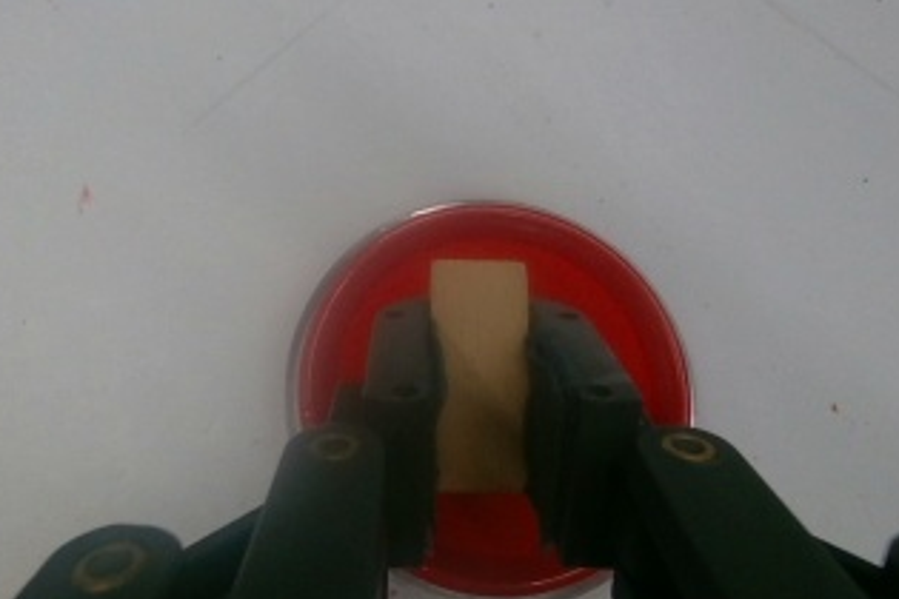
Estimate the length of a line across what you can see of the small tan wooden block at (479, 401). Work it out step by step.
Actual size: about 3.5 cm
Opposite edges: (479, 260), (479, 492)
Size in pixels = 492 - 260 = 232 px
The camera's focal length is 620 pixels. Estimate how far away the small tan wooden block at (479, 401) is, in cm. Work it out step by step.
Distance from the camera = focal length * actual size / size in pixels = 620 * 3.5 / 232 = 9.4 cm
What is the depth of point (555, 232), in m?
0.13
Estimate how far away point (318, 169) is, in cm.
14.2
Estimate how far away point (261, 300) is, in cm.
13.3
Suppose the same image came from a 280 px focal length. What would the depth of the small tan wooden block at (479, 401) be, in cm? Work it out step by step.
Distance from the camera = focal length * actual size / size in pixels = 280 * 3.5 / 232 = 4.2 cm
